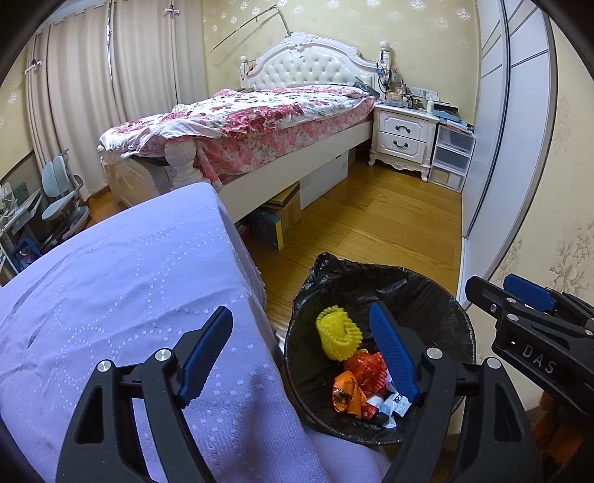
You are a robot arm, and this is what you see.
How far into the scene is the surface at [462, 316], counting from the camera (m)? 0.26 meters
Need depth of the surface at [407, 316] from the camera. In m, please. 0.33 meters
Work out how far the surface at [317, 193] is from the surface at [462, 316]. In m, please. 1.20 meters
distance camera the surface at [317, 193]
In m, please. 1.37 meters
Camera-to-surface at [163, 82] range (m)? 1.88 meters
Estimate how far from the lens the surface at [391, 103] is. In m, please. 1.41 meters
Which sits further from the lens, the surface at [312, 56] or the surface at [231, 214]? the surface at [312, 56]
